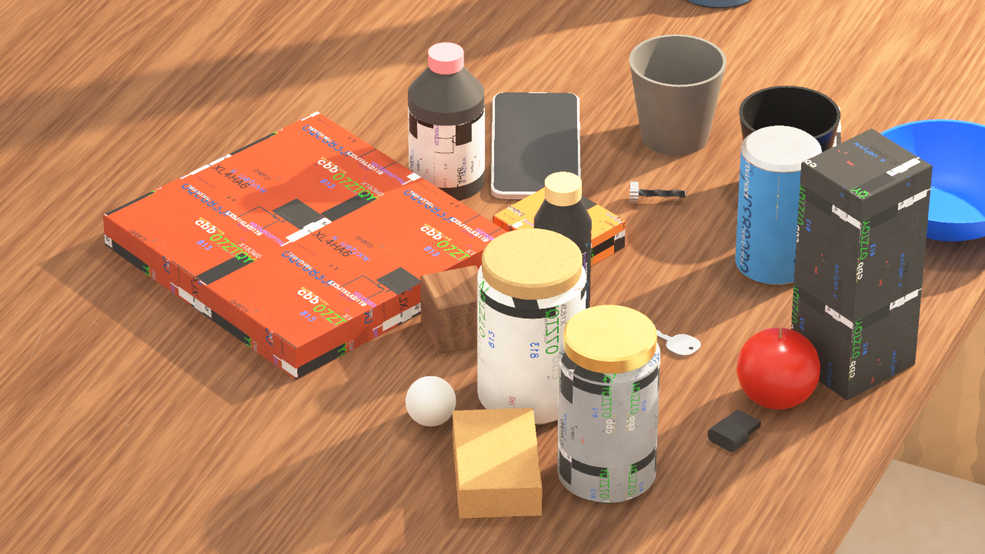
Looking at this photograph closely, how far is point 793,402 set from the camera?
2829mm

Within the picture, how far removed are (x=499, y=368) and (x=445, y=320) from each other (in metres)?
0.104

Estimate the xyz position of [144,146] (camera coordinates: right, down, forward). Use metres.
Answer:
(-0.307, -0.115, 3.155)

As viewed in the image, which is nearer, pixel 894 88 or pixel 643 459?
pixel 643 459

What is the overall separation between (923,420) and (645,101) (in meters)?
1.052

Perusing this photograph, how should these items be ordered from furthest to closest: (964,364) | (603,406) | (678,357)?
1. (964,364)
2. (678,357)
3. (603,406)

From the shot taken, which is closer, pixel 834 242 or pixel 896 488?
pixel 834 242

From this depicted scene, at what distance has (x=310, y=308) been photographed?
290.6 cm

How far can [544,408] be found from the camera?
2.819m

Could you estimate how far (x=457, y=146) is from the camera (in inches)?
120.23

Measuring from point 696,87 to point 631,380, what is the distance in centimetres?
47.9

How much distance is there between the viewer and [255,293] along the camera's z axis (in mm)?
2922

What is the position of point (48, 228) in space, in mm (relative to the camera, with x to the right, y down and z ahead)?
(-378, -42, 3054)

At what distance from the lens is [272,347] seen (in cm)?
288.9

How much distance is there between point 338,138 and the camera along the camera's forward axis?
3.106 metres

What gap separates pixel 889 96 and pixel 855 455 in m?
0.519

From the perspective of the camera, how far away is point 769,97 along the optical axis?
3.087 metres

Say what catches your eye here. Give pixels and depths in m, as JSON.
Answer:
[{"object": "cup", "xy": [676, 91], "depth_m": 3.091}, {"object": "jar", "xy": [608, 404], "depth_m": 2.692}]
